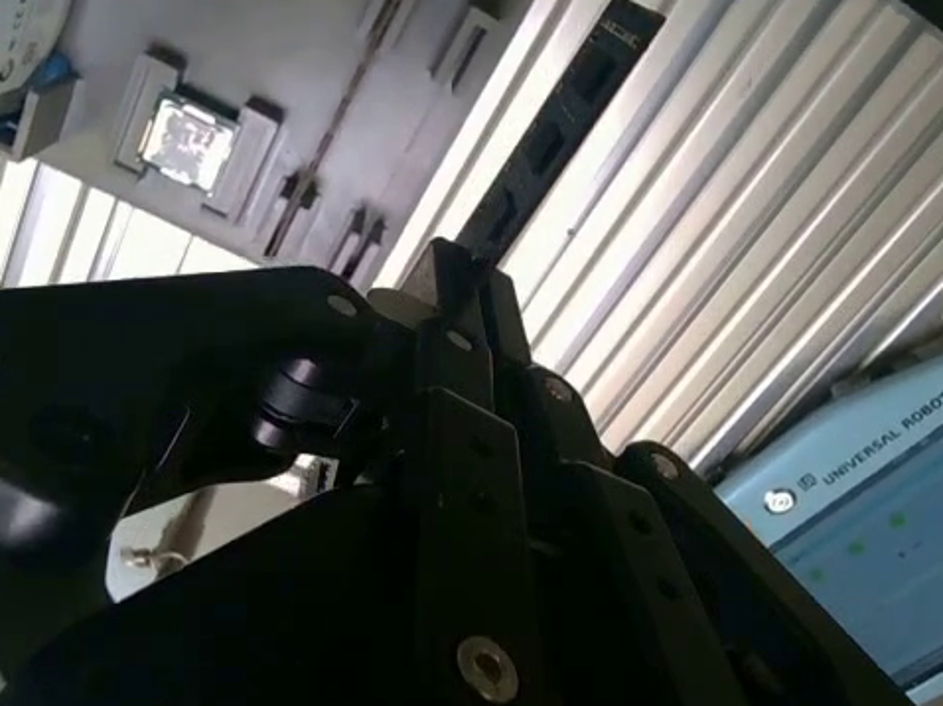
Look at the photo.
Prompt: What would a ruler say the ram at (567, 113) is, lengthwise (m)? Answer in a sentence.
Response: In the real world, the longest dimension of the ram at (567, 113) is about 0.053 m.

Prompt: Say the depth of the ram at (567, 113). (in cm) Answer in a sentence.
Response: Relative to the camera, the ram at (567, 113) sits at a depth of 13.9 cm.

